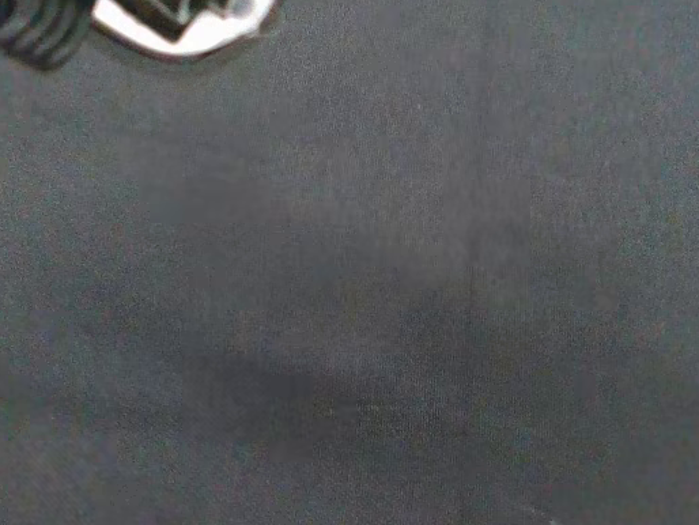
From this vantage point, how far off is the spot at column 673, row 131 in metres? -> roughly 0.247 m
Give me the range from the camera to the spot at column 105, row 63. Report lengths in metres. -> roughly 0.220 m
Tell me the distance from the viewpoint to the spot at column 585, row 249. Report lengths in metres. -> roughly 0.227 m
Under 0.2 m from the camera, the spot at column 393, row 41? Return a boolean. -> false
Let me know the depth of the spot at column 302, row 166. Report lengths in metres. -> roughly 0.220 m
